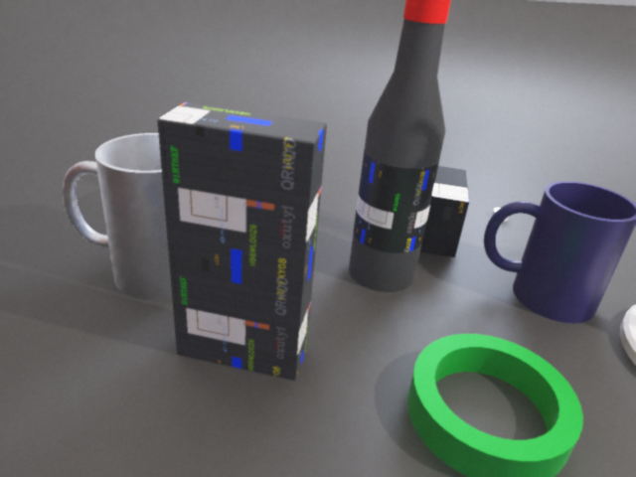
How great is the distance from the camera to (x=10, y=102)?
78.2cm

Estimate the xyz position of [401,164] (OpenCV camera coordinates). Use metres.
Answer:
(0.062, -0.055, 0.383)

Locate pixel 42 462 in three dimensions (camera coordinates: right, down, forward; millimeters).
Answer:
(-151, 123, 283)

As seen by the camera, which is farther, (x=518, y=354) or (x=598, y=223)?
(x=598, y=223)

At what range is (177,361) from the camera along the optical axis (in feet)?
1.166

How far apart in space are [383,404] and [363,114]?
62.1cm

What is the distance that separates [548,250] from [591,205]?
6.9 centimetres

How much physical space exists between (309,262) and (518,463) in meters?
0.161

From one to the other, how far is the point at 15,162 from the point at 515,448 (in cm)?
60.0

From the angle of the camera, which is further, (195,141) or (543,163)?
(543,163)

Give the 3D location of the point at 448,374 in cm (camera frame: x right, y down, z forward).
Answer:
(9.2, 9.6, 36.4)

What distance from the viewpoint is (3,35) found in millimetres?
1167

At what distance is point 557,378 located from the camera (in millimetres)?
336

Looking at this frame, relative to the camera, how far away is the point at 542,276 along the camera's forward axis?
16.53 inches

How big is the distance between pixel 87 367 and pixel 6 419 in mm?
54

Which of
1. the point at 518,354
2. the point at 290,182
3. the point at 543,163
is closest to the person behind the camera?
the point at 290,182

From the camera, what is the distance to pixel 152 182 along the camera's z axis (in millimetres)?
358

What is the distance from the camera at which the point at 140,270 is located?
394 millimetres

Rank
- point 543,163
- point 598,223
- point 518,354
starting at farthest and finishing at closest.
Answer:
point 543,163 → point 598,223 → point 518,354

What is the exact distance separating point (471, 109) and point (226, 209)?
767 millimetres

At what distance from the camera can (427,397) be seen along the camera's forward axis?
0.314 metres

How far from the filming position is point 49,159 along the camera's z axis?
2.033ft

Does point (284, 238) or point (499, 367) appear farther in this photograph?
point (499, 367)
